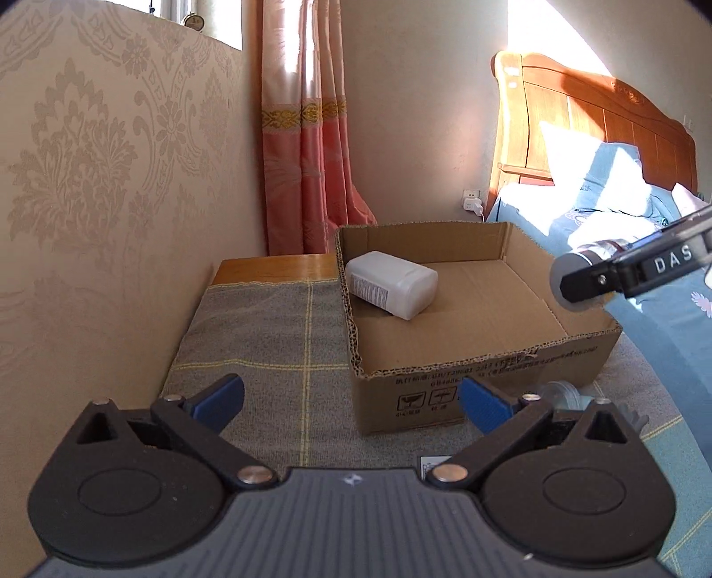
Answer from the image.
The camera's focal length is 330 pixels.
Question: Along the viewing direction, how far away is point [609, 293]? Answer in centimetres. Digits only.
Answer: 13.8

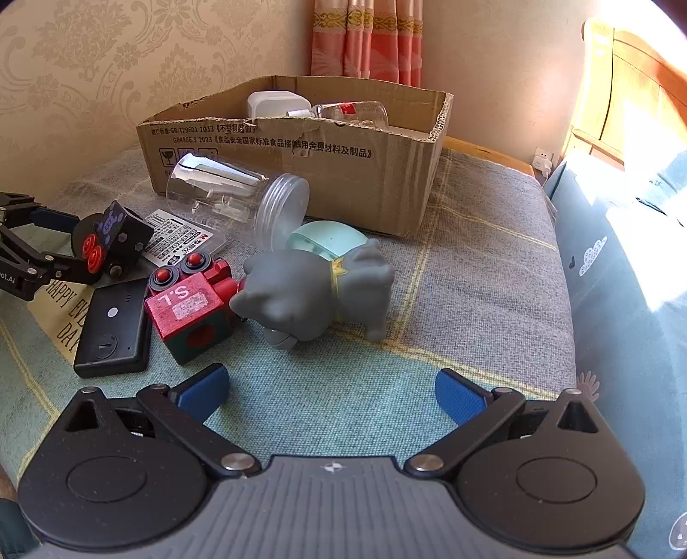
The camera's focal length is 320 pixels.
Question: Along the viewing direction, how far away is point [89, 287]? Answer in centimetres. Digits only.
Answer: 19.0

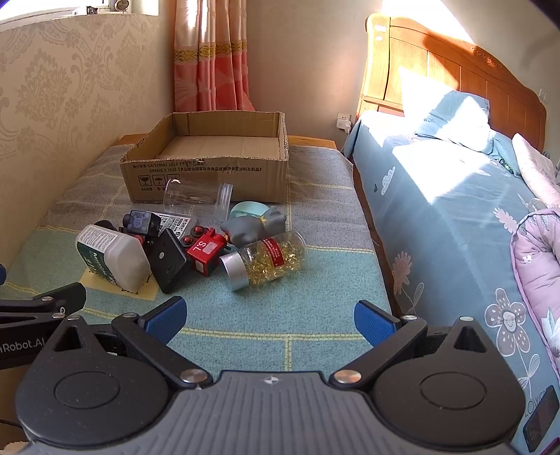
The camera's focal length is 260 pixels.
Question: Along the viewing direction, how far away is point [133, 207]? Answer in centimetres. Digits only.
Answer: 37.8

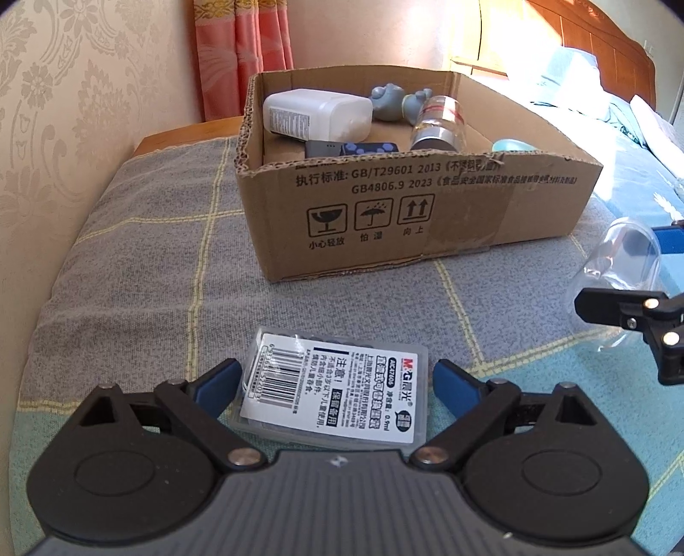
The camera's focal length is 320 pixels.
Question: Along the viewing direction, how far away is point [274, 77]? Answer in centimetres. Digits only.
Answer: 28.6

